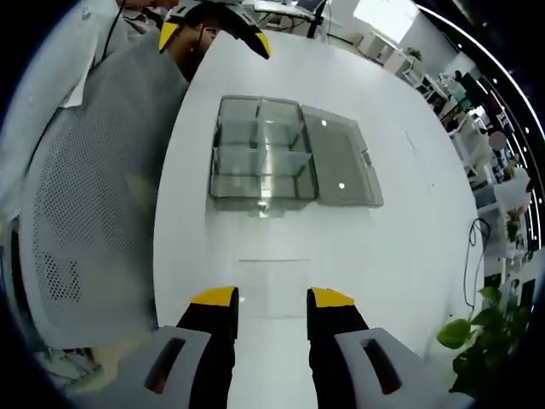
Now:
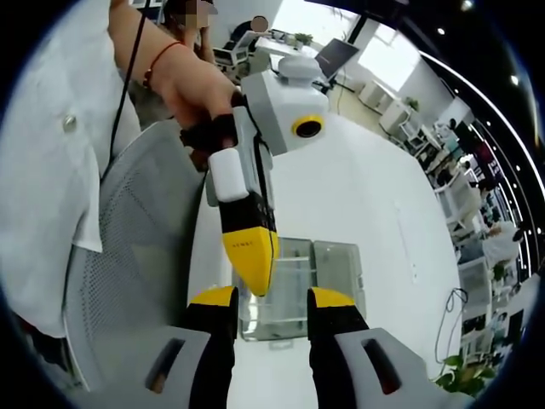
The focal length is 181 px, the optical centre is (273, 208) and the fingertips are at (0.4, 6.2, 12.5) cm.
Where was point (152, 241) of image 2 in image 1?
[131, 125]
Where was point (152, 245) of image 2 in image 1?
[131, 128]
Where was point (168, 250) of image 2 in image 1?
[145, 138]
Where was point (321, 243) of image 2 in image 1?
[311, 109]
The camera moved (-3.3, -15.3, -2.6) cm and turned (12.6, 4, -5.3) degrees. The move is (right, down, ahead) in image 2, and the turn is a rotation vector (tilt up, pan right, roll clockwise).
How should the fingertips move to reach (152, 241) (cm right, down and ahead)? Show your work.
Match in image 1: (131, 125)
Lens distortion: too large to triangulate
Estimated depth: about 21.5 cm
Right of the camera: about -17.4 cm
Down from the camera: about 4.7 cm
Offset = (right, down, depth) - fingertips = (-17.4, 4.7, 21.5) - (0.4, 6.2, 12.5) = (-17.8, -1.5, 9.0) cm
Would closing now pinch that exact spot? no
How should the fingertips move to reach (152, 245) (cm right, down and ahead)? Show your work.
Match in image 1: (131, 128)
Lens distortion: too large to triangulate
Estimated depth: about 21.4 cm
Right of the camera: about -17.3 cm
Down from the camera: about 5.3 cm
Offset = (right, down, depth) - fingertips = (-17.3, 5.3, 21.4) - (0.4, 6.2, 12.5) = (-17.7, -0.9, 8.9) cm
Would closing now pinch that exact spot? no
